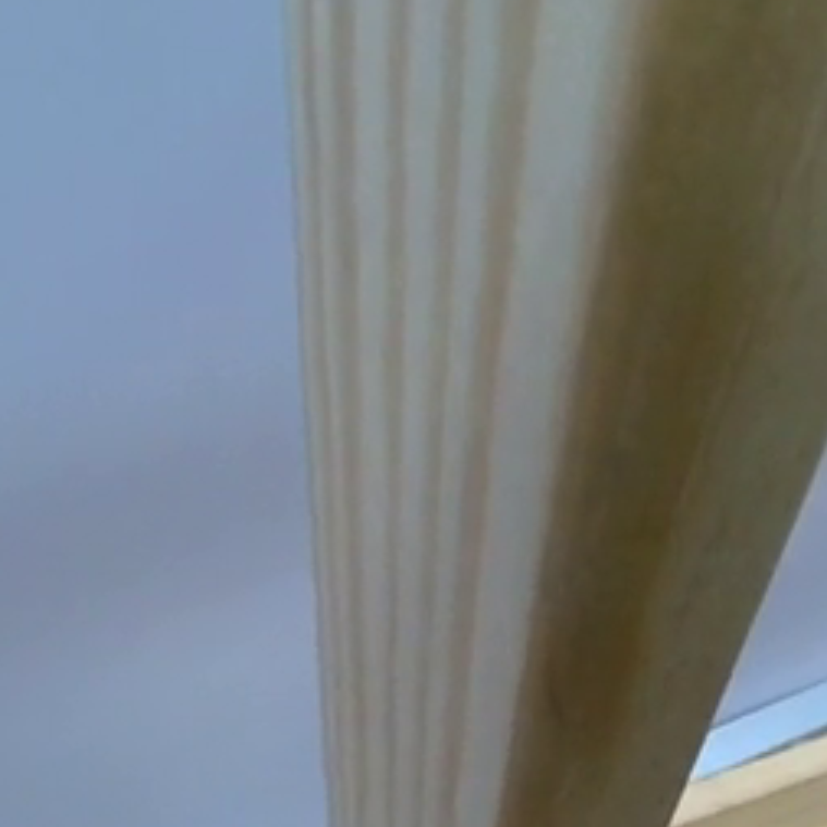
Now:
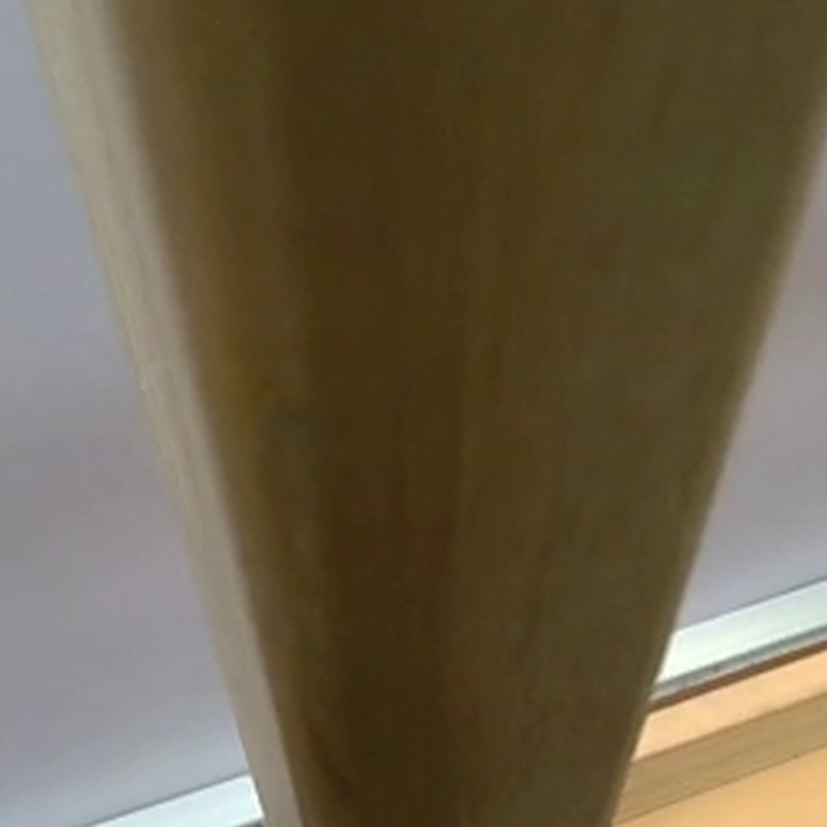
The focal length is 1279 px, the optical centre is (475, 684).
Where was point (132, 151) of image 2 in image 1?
moved
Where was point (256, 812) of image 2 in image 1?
out of view
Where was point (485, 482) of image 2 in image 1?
moved
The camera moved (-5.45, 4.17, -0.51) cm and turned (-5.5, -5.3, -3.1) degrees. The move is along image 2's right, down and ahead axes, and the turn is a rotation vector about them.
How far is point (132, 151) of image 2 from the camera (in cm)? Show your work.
In image 1: it moved, so can't triangulate
Estimated depth ≈ 4.5 cm
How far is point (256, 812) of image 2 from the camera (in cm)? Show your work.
In image 1: out of view, so can't triangulate
Estimated depth ≈ 49.2 cm
